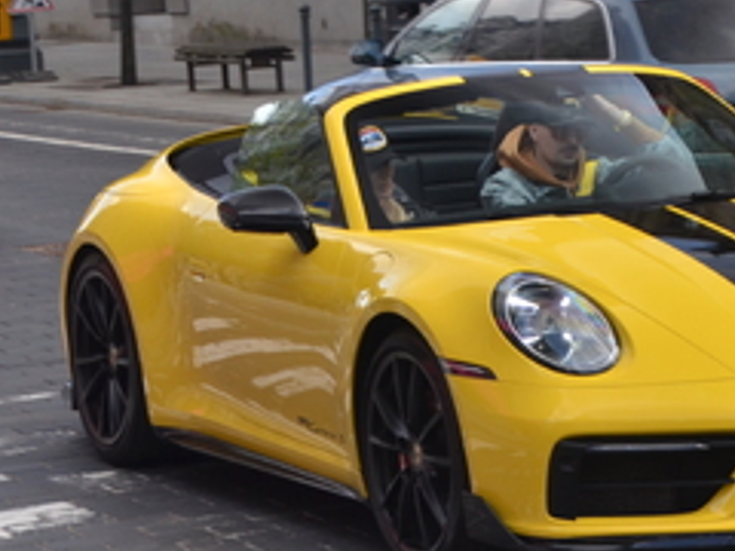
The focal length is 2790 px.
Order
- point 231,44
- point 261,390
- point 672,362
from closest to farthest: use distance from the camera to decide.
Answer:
point 672,362, point 261,390, point 231,44

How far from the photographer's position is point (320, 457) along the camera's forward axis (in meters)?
7.73

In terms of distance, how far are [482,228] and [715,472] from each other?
118 centimetres

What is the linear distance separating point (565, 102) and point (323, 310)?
1020 millimetres

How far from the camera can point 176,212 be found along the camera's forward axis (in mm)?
8788

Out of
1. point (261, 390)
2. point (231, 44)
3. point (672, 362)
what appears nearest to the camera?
point (672, 362)

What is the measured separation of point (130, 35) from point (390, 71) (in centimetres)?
2589

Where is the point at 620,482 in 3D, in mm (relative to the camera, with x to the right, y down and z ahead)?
(605, 496, 6688)

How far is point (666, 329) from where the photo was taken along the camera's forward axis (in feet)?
22.3

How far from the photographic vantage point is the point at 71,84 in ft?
116

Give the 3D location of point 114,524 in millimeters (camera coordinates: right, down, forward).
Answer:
(-735, 728, 8238)

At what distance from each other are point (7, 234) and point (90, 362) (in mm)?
7623

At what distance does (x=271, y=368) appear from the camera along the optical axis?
800 centimetres

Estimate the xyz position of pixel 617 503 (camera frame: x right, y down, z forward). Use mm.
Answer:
(599, 549, 6701)

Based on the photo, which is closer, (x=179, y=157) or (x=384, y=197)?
(x=384, y=197)

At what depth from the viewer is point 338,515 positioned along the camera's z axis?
8161 millimetres

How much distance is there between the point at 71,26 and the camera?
49.4 m

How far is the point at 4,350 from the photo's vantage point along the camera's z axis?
11978mm

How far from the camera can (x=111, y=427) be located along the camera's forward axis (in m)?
9.24

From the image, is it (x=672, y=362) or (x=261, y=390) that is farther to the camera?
(x=261, y=390)

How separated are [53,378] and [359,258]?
3805mm

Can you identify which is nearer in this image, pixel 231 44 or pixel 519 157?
pixel 519 157

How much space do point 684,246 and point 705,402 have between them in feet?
2.40
